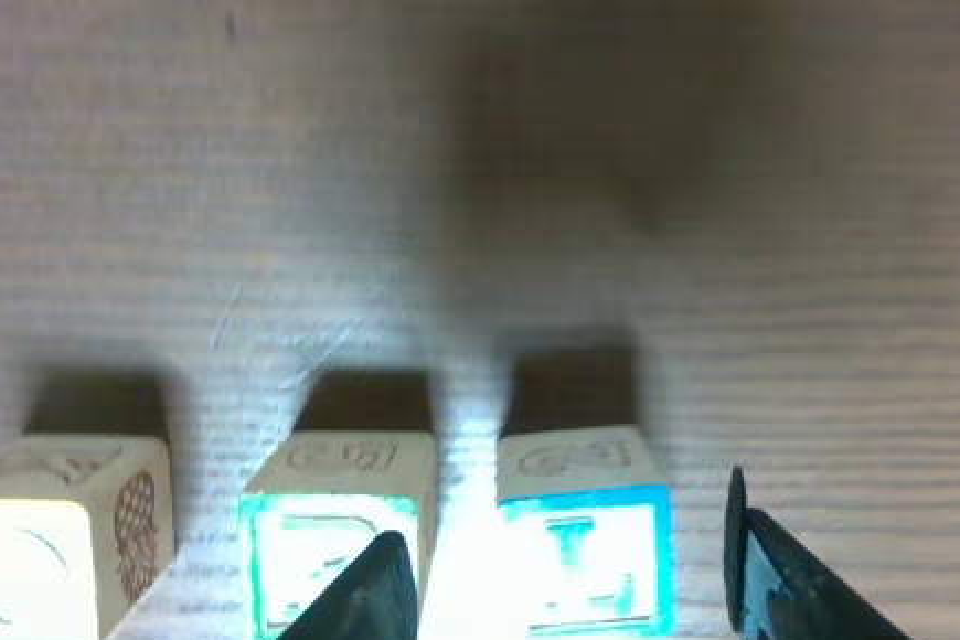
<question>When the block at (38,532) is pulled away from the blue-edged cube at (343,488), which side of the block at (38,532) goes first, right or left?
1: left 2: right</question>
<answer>1</answer>
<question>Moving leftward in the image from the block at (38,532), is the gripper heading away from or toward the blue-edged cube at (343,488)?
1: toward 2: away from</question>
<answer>2</answer>
